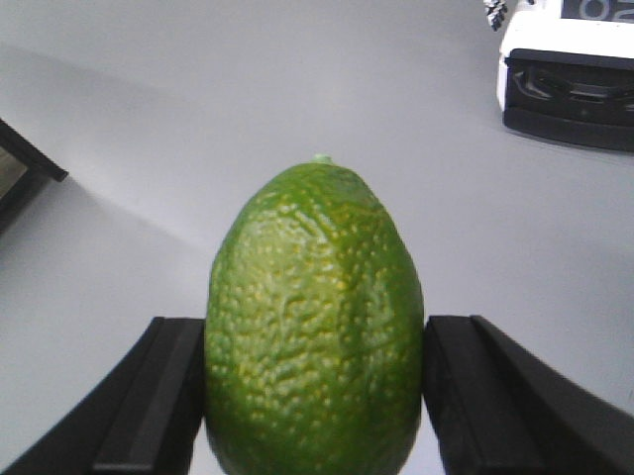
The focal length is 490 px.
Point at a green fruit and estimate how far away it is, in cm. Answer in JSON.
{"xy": [313, 331], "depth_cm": 10.6}
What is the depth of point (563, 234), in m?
1.23
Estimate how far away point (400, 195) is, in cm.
144.7
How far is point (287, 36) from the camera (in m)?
2.01
